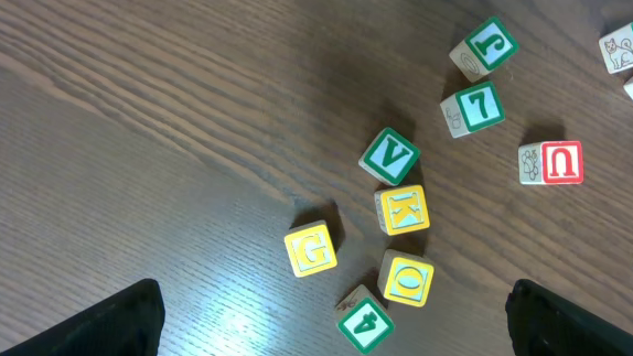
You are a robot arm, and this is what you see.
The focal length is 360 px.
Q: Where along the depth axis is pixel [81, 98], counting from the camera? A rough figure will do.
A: About 276 mm
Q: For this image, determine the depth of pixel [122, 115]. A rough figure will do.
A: About 275 mm
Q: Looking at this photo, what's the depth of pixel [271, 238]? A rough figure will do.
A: About 274 mm
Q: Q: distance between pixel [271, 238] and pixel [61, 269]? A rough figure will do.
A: About 158 mm
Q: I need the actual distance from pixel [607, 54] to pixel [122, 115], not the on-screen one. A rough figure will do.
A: About 380 mm
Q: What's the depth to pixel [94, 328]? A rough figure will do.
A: About 72 mm
